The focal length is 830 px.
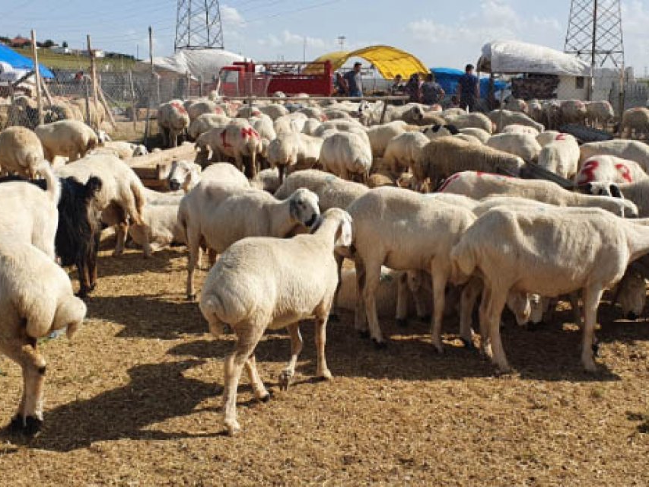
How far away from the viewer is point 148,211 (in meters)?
11.8

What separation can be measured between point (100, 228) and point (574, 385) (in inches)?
267

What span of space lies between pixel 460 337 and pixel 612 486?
305 centimetres

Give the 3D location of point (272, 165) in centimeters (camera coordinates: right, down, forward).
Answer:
(-104, -154, 1640)

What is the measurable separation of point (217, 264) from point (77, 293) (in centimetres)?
434

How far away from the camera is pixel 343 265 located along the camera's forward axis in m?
10.6

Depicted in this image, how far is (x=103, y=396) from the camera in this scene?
6.52 m

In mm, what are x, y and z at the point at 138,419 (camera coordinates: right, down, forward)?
(-1360, 1285, 6079)

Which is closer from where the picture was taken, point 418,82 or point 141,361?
point 141,361

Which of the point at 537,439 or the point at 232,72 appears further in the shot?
the point at 232,72

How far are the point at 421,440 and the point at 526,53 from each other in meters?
43.7

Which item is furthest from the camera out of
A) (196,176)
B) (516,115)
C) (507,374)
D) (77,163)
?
(516,115)

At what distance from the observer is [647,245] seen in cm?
734

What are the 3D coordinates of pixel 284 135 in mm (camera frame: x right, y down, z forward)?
(-754, -2052, 15846)

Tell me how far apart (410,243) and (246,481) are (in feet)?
10.6

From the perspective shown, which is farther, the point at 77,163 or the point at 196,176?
the point at 196,176

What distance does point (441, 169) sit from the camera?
14852 mm

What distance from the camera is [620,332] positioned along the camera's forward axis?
27.4 feet

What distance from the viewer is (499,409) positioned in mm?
6329

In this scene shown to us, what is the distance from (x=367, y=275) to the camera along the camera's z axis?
7.91 metres

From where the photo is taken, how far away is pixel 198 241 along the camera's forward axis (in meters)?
9.77

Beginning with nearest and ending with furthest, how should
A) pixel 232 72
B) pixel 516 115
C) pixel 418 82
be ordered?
pixel 516 115
pixel 418 82
pixel 232 72

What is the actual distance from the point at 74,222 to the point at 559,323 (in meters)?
5.48
